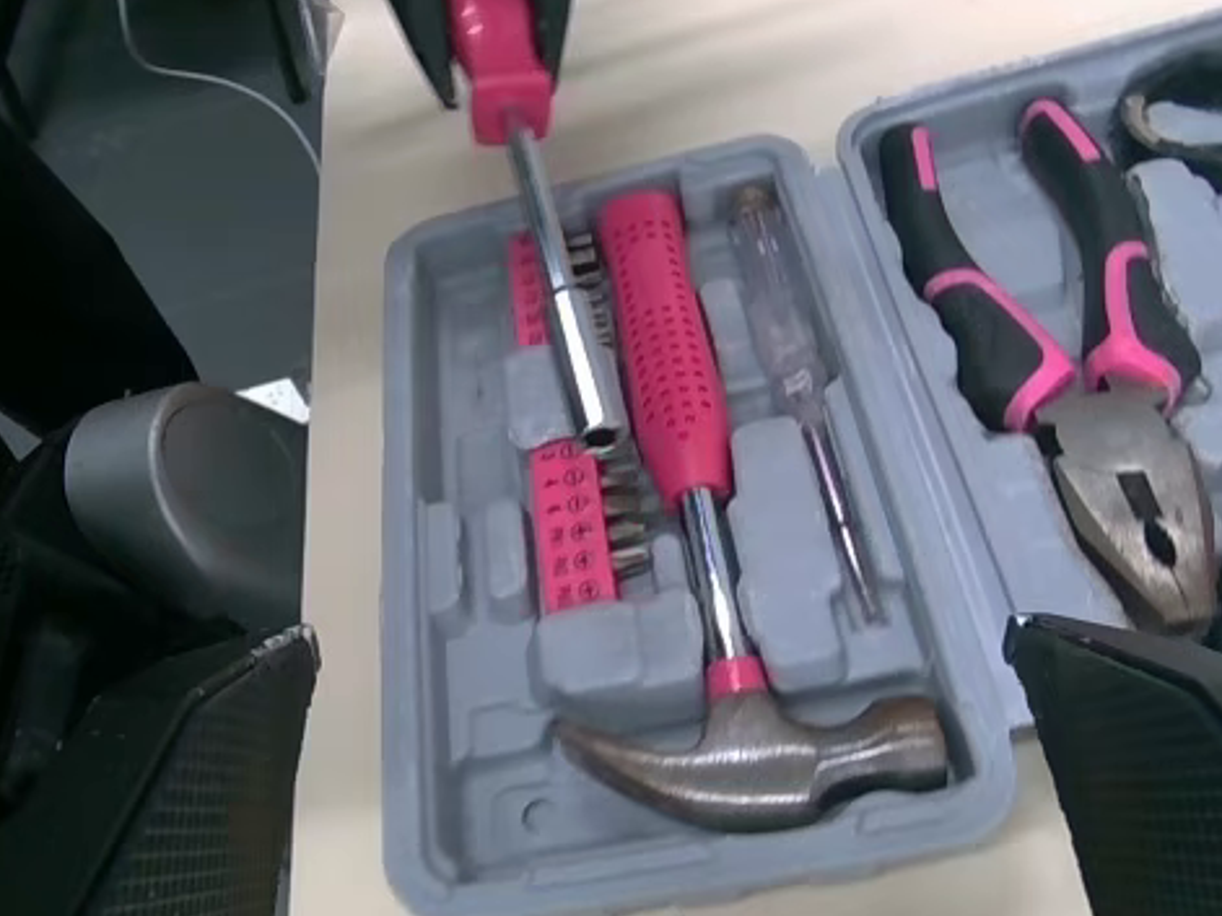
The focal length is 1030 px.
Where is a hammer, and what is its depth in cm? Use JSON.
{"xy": [764, 771], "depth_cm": 19.5}
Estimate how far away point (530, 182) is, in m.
0.229
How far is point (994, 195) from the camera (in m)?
0.260
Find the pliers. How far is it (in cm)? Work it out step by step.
Position in the image: (1122, 468)
Edges: (975, 410), (1178, 324)
Apparent size = sqrt((1178 - 975)^2 + (410 - 324)^2) = 220 px
Actual size ≈ 4.7 cm
Depth = focal length * actual size / apparent size = 1030 * 4.7 / 220 = 22.0 cm
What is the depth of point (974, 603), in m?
0.199
